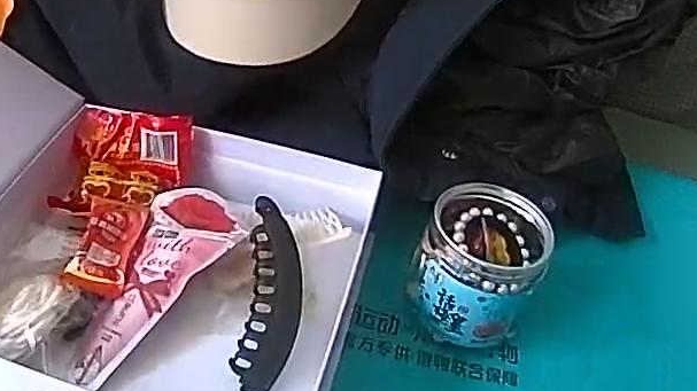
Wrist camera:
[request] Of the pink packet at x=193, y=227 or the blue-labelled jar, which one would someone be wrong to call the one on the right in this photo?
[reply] the pink packet
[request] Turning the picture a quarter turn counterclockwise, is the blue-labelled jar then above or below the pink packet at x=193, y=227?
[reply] above
